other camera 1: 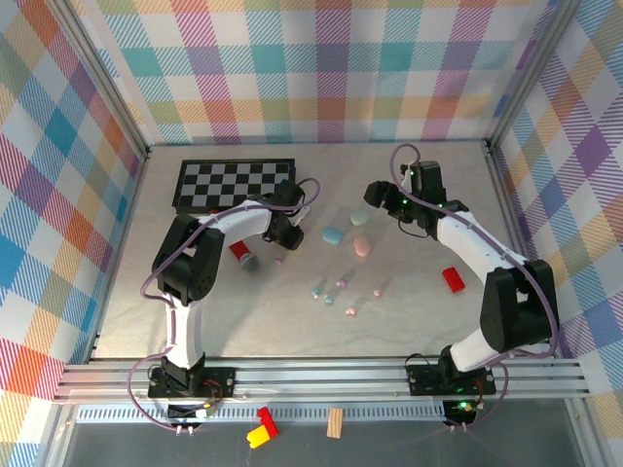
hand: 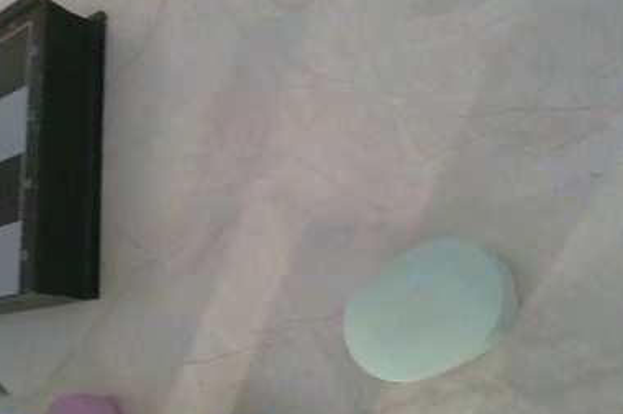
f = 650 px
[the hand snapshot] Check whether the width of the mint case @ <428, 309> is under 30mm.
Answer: no
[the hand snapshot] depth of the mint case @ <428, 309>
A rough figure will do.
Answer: around 217mm
